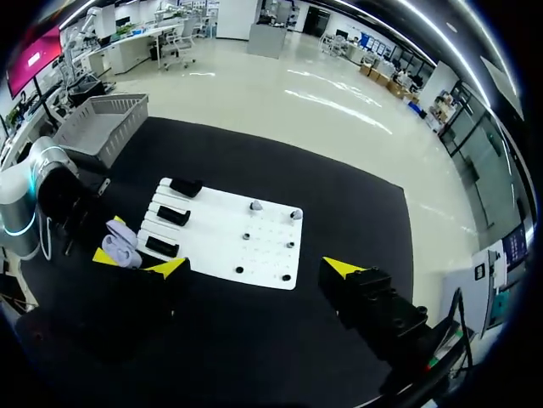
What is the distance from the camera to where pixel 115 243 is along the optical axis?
0.143 metres

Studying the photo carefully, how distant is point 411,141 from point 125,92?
15.609ft

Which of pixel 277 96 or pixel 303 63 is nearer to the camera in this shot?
pixel 277 96

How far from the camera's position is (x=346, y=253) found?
1.080 ft

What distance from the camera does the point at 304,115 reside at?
1851 millimetres

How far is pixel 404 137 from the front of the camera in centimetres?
231.3

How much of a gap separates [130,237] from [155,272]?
0.360 feet

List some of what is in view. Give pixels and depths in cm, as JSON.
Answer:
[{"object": "case", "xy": [121, 243], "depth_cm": 14.5}]

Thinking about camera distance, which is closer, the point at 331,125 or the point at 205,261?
the point at 205,261

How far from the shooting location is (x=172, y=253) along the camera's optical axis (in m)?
0.255

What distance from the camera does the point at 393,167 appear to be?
5.751 feet

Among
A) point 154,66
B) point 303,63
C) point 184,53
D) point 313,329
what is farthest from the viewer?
point 303,63

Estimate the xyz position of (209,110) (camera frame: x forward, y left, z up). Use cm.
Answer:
(163.1, 53.6, 90.5)

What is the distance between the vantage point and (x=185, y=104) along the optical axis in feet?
5.335

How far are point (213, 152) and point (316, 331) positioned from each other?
430 mm

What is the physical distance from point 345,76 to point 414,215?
3.428 m

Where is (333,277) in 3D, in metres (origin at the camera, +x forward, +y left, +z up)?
(0.085, -0.039, -0.043)

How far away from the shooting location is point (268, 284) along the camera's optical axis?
0.905 ft
